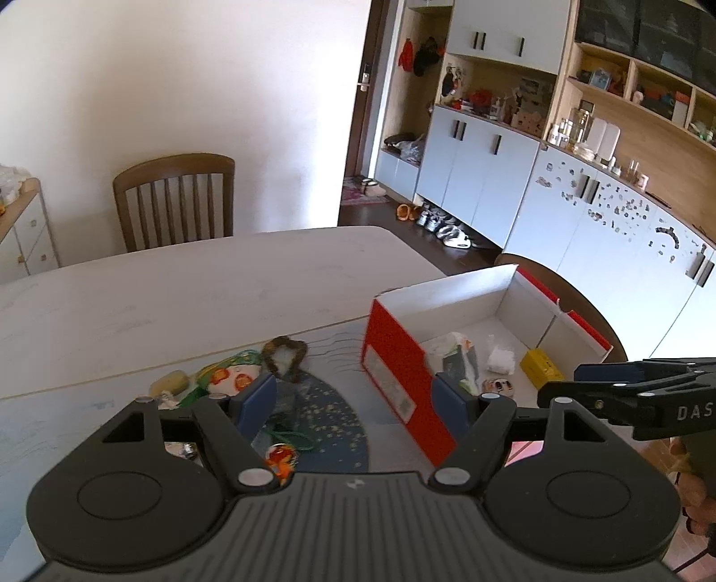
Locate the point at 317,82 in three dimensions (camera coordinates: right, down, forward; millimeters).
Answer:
(-144, -835, 1087)

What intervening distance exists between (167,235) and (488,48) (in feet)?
7.388

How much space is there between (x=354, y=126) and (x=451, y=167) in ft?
3.746

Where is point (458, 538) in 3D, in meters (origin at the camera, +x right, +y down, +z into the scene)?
(0.017, 0.039, 0.043)

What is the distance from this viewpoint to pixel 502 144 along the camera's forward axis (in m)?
1.870

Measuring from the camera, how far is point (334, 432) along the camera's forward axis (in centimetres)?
34.3

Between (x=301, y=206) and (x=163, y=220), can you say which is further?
(x=301, y=206)

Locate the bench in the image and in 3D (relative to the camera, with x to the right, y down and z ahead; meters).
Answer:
(174,165), at (-0.612, -0.453, 0.950)

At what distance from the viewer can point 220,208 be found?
1.140 m

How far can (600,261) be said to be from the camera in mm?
1512

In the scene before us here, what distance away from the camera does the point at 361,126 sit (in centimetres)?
292.2

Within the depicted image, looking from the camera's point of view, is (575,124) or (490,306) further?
(575,124)

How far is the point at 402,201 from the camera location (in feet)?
9.412

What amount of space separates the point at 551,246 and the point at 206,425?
2.122m

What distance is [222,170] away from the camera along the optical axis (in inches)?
40.90

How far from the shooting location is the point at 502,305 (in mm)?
525

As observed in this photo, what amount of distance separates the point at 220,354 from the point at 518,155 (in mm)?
2081

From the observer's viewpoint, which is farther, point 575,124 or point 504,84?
point 504,84
